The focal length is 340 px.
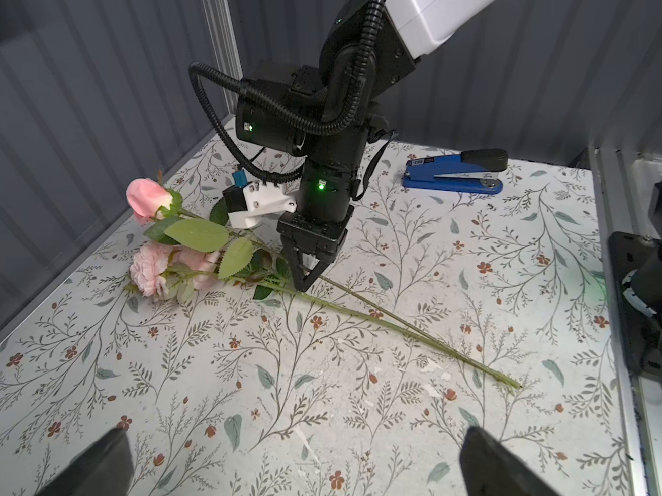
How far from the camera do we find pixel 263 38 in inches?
28.05

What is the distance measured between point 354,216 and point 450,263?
15.7 cm

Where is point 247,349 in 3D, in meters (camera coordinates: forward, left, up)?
(0.406, 0.105, -0.117)

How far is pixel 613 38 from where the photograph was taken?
0.543 meters

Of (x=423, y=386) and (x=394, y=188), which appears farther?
(x=394, y=188)

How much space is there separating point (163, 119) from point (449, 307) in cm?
60.6

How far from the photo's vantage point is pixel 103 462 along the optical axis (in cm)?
7.5

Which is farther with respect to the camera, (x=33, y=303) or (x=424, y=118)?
(x=424, y=118)

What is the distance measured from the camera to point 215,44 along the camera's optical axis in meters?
0.728

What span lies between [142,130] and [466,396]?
651 mm

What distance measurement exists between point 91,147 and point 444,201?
581mm

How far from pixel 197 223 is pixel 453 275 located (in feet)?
1.105

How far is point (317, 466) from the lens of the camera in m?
0.328

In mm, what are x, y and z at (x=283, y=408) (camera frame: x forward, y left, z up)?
(363, 53, -164)

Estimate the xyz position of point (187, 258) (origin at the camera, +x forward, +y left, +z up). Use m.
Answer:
(0.429, 0.192, -0.013)

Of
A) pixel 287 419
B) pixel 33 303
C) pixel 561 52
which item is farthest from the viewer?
pixel 561 52

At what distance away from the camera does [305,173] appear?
1.100ft

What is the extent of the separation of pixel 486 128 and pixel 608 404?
482 millimetres

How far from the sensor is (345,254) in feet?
1.649

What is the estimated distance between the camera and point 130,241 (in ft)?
1.742

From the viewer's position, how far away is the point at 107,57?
50.8 centimetres

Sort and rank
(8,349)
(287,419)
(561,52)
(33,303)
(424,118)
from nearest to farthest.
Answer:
(287,419)
(8,349)
(33,303)
(561,52)
(424,118)

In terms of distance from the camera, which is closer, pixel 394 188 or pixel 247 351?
pixel 247 351
